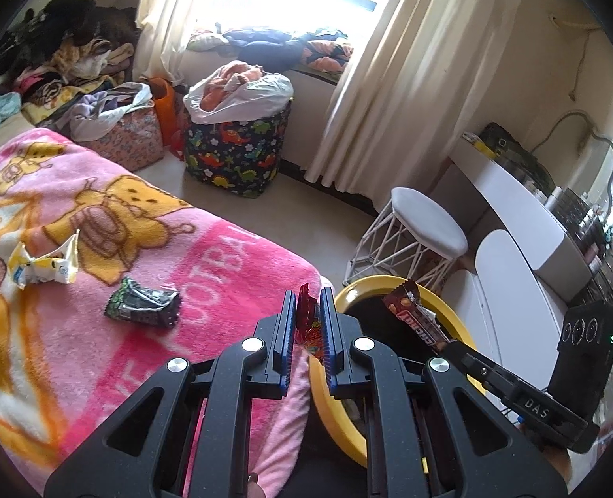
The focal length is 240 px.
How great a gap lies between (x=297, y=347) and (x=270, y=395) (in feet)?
0.629

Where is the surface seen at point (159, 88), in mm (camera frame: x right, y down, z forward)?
(-861, -931, 998)

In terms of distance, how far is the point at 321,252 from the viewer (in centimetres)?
112.8

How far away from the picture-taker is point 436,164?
3.686 ft

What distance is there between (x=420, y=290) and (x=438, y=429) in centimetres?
32.2

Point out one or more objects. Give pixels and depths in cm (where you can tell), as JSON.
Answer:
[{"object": "red wrapper", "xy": [306, 319], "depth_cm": 11.9}, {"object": "pink blanket", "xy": [210, 266], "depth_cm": 27.4}, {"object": "yellow-rimmed bin", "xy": [455, 314]}]

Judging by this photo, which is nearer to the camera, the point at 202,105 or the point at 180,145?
the point at 202,105

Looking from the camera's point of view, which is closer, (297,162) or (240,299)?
(240,299)

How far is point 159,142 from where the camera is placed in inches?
44.66

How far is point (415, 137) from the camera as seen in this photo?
1044 mm

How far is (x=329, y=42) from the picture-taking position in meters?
0.977

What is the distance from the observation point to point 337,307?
262mm

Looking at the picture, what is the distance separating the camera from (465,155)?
945mm

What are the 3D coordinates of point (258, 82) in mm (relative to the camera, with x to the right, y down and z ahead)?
(-203, -701, 842)

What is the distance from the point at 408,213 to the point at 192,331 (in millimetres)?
714

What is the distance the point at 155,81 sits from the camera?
0.977 m

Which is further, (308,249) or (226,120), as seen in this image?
(308,249)

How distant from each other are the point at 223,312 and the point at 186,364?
0.178 meters
